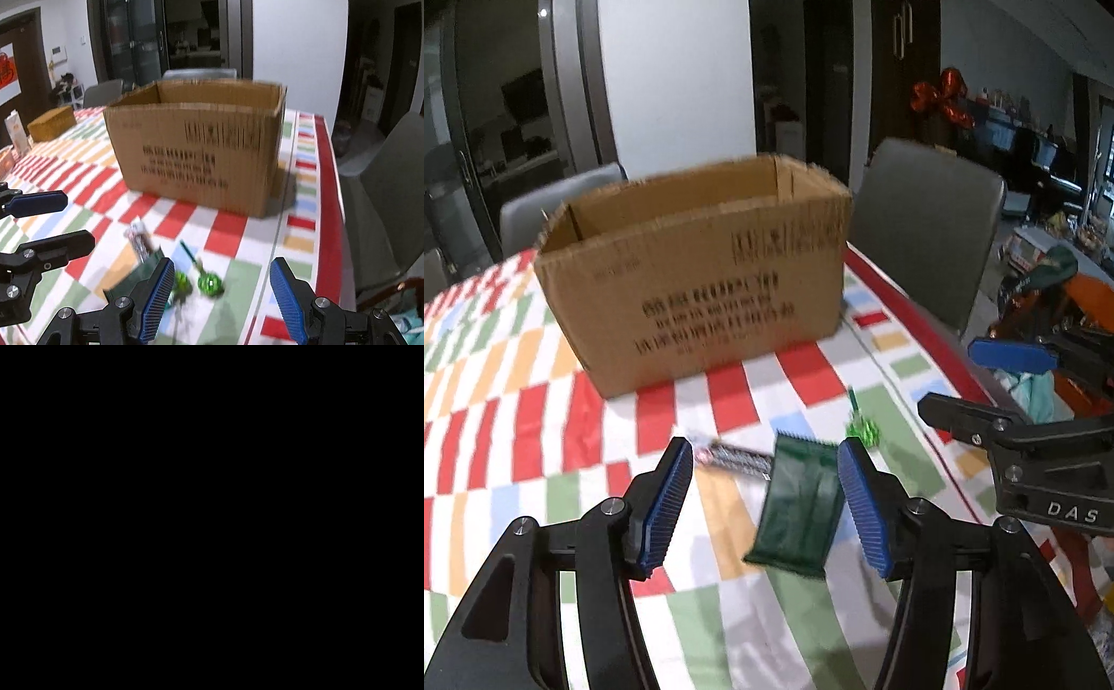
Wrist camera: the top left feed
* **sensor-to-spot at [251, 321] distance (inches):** 6.5
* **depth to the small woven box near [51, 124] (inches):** 25.4
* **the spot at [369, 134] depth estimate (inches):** 89.4
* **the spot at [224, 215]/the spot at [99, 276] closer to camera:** spot at [99, 276]
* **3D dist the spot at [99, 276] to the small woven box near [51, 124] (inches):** 29.3
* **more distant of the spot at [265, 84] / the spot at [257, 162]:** spot at [265, 84]
